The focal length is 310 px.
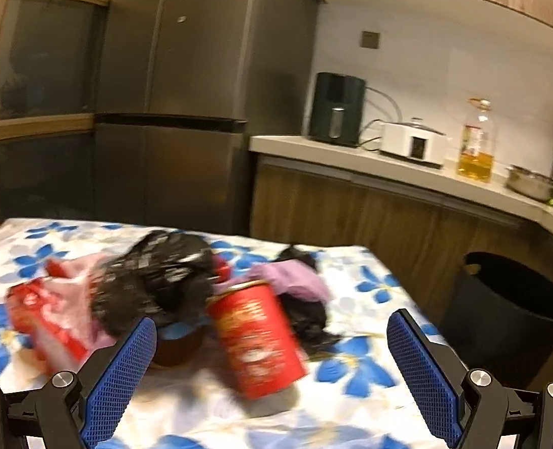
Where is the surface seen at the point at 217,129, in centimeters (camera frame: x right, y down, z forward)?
(-18.0, -29.1, 89.8)

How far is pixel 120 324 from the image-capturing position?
0.618 ft

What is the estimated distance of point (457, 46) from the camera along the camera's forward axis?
108.6cm

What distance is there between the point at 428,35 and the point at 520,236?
3.305 ft

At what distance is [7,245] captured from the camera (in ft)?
1.180

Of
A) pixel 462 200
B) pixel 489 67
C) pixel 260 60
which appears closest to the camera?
pixel 462 200

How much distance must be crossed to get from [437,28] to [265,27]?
886 millimetres

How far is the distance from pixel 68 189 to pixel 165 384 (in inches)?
49.79

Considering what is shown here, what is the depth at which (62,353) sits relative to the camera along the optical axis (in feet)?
0.545

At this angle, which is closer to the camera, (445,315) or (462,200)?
(445,315)

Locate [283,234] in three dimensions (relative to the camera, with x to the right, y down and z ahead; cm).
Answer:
(2.3, 3.3, 105.3)

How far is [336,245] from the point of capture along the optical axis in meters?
0.989

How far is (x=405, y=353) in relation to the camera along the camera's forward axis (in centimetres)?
9.2

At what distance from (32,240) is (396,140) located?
3.718 feet

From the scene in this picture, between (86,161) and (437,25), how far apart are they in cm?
175.8

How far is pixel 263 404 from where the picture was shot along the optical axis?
0.723 ft

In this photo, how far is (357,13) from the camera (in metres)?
1.215

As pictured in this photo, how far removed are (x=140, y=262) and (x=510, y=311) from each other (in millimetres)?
401

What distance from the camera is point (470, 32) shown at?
40.70 inches

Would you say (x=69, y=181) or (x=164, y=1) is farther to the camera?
(x=69, y=181)

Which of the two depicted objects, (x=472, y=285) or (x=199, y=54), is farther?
(x=199, y=54)

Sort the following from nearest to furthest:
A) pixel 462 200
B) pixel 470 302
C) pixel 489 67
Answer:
pixel 470 302 < pixel 462 200 < pixel 489 67

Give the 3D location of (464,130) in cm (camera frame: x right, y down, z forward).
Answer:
(76.7, -38.9, 104.4)
